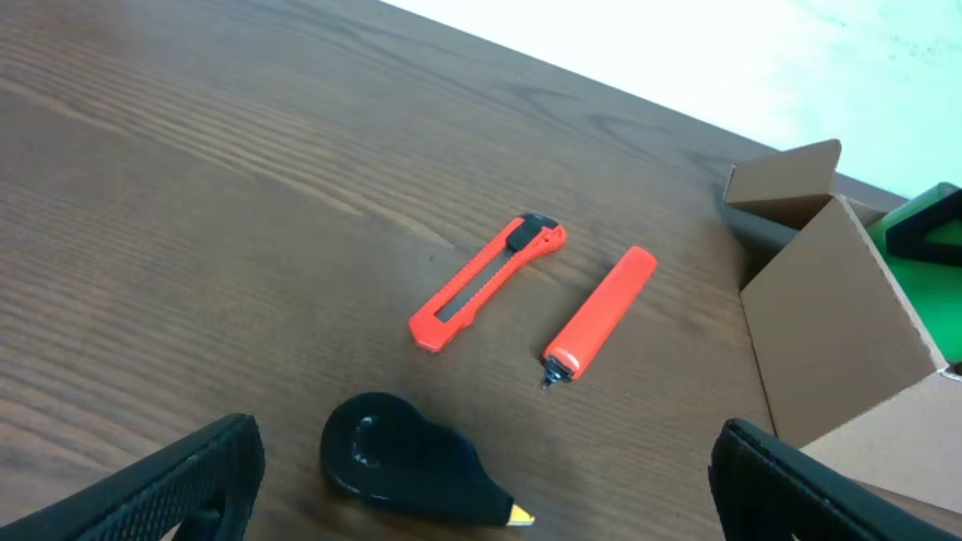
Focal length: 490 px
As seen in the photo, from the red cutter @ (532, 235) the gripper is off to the left.
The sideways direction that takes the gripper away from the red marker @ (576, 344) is left.
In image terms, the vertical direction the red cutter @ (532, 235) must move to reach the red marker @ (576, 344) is down.
